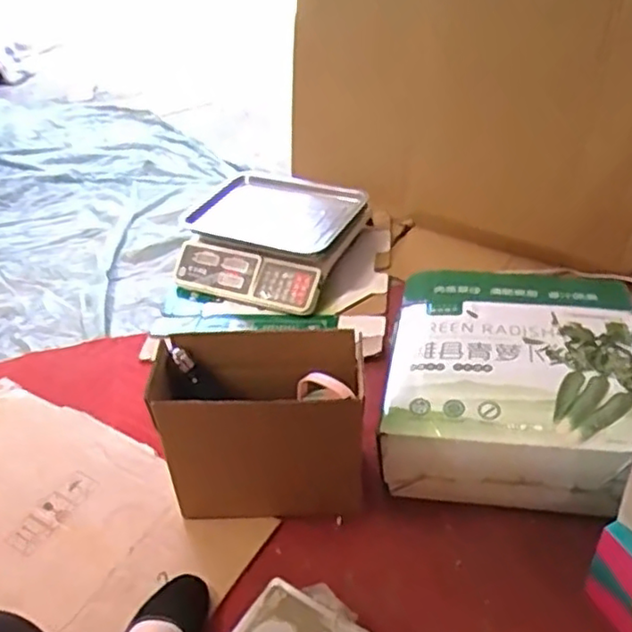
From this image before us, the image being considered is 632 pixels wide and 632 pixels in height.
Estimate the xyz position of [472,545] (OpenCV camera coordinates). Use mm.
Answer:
(211, 310, 902)

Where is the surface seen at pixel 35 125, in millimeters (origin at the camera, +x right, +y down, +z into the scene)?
(-984, -668, 2344)

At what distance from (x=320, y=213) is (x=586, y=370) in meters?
0.708

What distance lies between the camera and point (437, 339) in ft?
3.318

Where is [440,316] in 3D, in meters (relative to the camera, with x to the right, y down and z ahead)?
(0.194, 0.001, 1.044)

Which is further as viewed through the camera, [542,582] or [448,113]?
[448,113]

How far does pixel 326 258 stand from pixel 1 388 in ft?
2.157

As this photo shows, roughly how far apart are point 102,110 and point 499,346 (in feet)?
6.603

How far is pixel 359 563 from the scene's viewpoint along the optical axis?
893 millimetres

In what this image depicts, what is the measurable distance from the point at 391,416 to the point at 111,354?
0.640 meters

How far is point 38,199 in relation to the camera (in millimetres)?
1957

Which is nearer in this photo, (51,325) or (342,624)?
(342,624)

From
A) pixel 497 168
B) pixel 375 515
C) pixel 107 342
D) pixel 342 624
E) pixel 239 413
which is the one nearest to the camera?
pixel 342 624

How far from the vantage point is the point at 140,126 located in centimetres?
236.0

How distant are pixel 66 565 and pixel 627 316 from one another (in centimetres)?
90.4

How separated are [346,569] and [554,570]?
0.878ft

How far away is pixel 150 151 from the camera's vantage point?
6.973ft

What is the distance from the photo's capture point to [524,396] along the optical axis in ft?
2.944

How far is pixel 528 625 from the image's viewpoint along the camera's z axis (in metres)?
0.811

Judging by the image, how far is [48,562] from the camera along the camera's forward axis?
958mm

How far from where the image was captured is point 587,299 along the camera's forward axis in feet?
3.477

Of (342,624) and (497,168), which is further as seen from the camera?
(497,168)

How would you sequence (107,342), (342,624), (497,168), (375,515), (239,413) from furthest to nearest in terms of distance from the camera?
(497,168)
(107,342)
(375,515)
(239,413)
(342,624)
